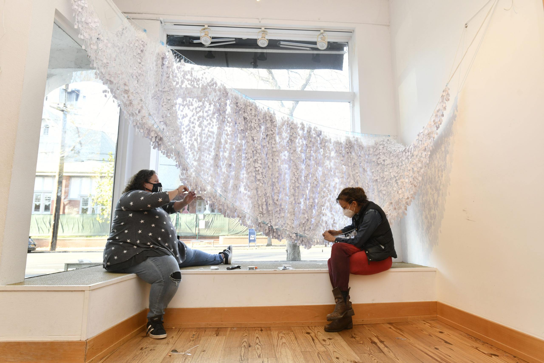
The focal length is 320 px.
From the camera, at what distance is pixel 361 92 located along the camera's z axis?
9.52ft

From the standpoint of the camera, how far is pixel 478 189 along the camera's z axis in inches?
71.7

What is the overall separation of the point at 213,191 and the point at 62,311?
982 millimetres

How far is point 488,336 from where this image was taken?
172 centimetres

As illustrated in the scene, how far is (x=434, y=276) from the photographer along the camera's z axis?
7.22 ft

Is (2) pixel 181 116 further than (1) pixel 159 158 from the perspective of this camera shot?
No

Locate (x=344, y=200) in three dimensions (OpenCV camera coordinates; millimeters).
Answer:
(488, 128, 2139)

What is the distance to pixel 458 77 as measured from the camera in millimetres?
2014

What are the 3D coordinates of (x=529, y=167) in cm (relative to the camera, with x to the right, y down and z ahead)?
(123, -7, 151)

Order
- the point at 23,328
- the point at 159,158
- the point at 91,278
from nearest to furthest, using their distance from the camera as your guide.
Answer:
the point at 23,328, the point at 91,278, the point at 159,158

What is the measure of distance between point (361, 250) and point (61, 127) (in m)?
2.09

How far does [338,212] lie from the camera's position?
90.7 inches

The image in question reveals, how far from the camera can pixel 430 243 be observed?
228cm

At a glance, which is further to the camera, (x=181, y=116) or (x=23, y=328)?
(x=181, y=116)

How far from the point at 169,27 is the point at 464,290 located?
315 cm

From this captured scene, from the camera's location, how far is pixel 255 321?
79.7 inches

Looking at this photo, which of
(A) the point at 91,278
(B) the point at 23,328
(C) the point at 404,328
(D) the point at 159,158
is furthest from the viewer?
(D) the point at 159,158

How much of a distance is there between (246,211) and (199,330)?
79 cm

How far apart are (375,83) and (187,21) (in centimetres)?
182

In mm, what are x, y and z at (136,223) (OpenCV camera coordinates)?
(-813, 254, 1896)

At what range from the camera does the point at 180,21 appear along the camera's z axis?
9.50 ft

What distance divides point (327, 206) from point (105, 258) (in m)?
1.48

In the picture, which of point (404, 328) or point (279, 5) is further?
point (279, 5)
